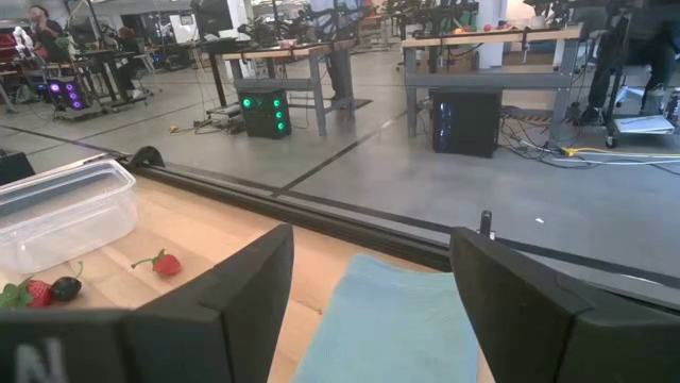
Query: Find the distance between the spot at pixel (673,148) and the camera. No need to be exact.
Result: ~2.31 meters
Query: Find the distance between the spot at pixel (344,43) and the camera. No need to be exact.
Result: ~3.30 meters
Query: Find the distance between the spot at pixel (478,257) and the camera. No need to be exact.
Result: ~0.09 meters
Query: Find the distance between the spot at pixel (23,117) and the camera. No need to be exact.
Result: ~4.45 meters
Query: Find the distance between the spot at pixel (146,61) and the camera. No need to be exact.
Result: ~4.24 meters
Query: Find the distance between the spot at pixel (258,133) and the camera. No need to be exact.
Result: ~3.60 meters
